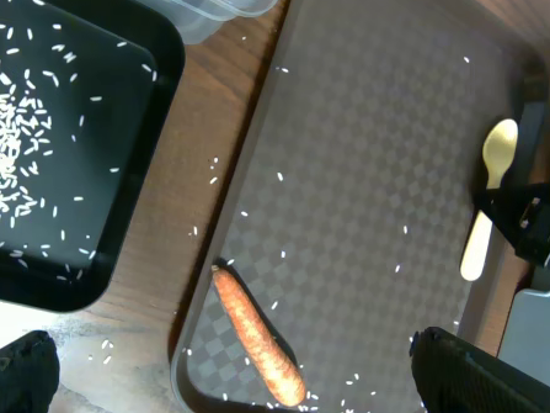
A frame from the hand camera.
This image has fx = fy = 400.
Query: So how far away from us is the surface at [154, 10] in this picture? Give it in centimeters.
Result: I'd say 23.1 cm.
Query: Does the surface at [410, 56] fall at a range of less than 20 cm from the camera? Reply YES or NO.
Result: NO
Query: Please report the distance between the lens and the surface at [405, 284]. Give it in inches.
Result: Looks like 15.1 in.
